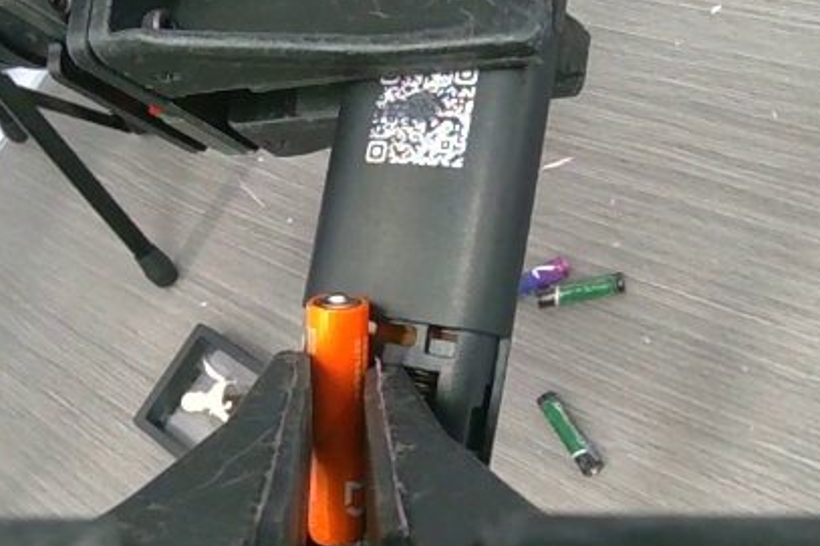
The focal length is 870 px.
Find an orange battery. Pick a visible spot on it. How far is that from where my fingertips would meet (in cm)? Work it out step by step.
Where the fingertips would meet: pixel (337, 381), depth: about 14.9 cm
Orange battery: pixel (335, 319), depth: about 13.5 cm
Ahead = object depth - fingertip depth = 13.5 - 14.9 = -1.4 cm
Right of the fingertips: about 0.0 cm
Down from the fingertips: about -1.1 cm
Total distance = sqrt(ahead^2 + right^2 + down^2) = sqrt((-1.4)^2 + 0.0^2 + (-1.1)^2) = 1.8 cm
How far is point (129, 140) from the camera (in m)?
0.629
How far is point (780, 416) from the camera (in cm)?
37.5
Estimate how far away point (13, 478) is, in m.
0.544
